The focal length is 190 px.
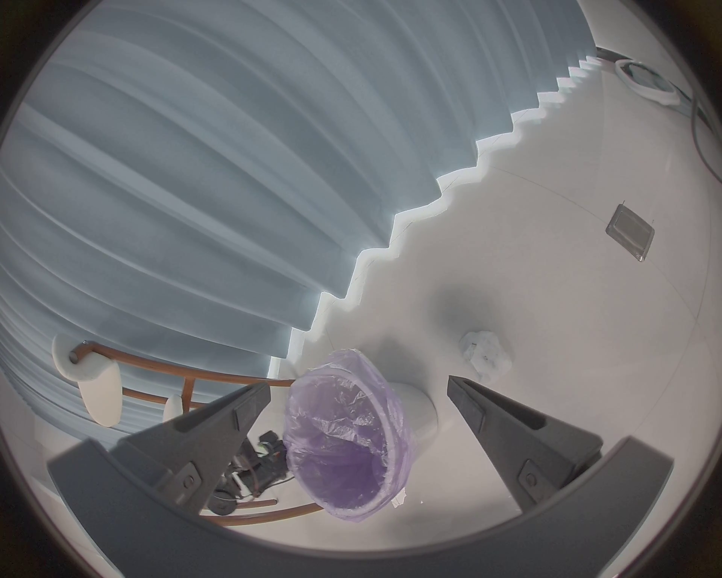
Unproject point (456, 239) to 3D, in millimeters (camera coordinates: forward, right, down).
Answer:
(499, 268, -137)

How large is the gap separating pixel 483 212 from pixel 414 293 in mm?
306

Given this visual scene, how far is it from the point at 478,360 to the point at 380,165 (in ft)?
1.717

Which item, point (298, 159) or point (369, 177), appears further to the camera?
point (369, 177)

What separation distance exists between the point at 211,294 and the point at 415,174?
2.241 ft

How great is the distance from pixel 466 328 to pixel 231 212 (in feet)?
1.970

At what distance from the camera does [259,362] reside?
712 millimetres

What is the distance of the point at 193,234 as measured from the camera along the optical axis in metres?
0.409

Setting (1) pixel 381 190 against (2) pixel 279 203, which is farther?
(1) pixel 381 190

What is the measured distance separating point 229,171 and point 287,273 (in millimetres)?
339

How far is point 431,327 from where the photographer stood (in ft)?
1.496

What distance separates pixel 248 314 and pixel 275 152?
52.4 centimetres

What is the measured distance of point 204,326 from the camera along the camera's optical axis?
52.3cm

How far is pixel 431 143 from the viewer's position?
1.527ft

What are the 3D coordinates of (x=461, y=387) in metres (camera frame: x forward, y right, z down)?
(0.082, 0.049, 0.048)

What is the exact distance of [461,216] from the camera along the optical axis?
515mm

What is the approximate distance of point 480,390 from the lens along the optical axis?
7.3 centimetres

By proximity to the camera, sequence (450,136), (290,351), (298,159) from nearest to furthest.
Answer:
(298,159) → (450,136) → (290,351)

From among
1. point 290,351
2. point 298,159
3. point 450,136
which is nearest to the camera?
point 298,159

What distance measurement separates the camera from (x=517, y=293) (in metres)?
0.355

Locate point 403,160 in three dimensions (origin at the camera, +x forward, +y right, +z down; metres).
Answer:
(0.454, 0.115, -0.344)

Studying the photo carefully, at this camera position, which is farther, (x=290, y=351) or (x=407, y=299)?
(x=290, y=351)

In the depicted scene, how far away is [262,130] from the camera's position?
0.288 meters
